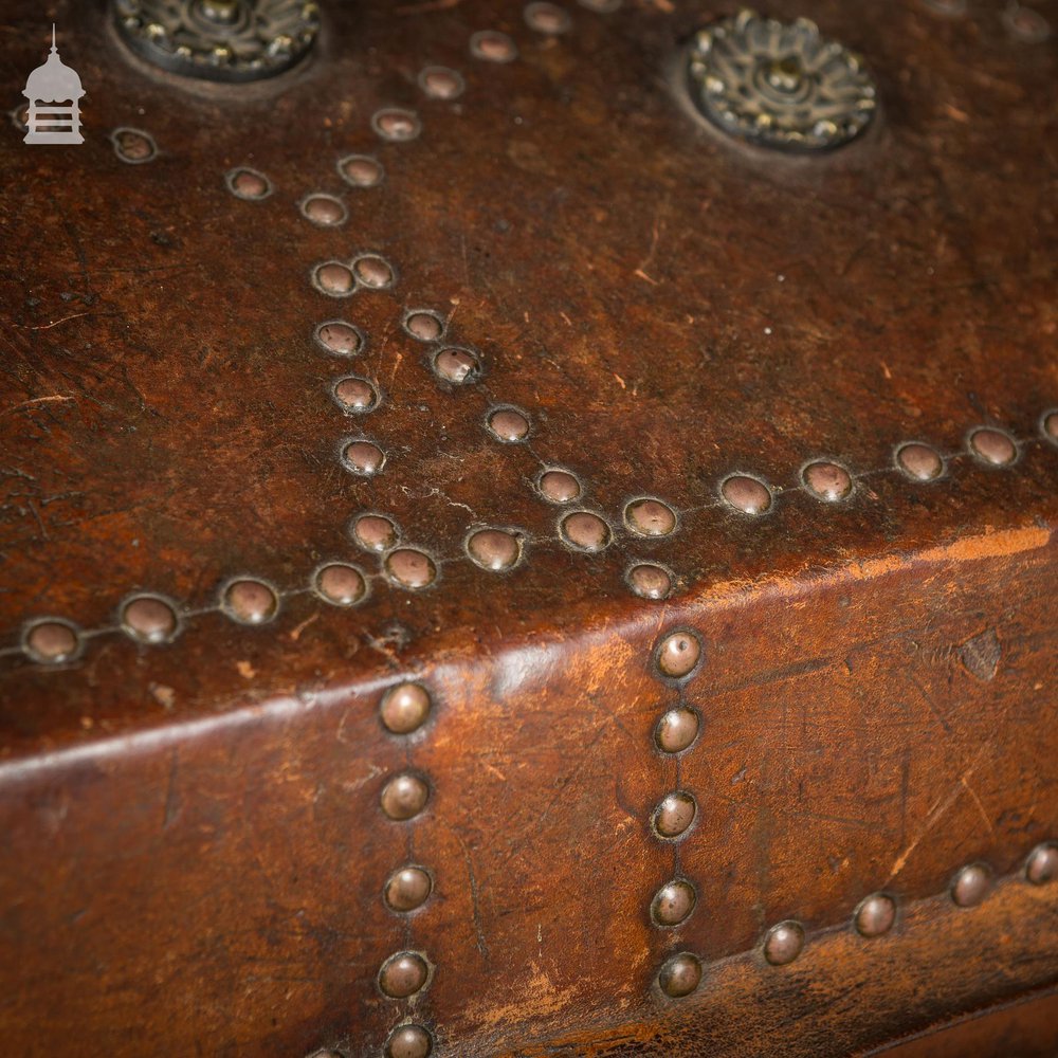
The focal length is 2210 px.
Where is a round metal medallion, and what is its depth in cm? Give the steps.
Position in the image: (780, 83)
Opposite edges: (689, 55), (873, 112)
Span in pixels = sqrt((873 - 689)**2 + (112 - 55)**2) = 193 px
Actual span ~ 4.4 cm
Depth = focal length * actual span / span in pixels = 2210 * 4.4 / 193 = 50.4 cm
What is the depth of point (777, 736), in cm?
42.1
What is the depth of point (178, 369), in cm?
41.6
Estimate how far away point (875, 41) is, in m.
0.532
